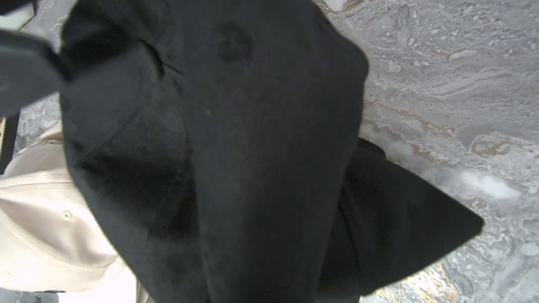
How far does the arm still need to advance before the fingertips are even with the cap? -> roughly 90 millimetres
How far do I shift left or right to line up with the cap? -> 212 millimetres to the left
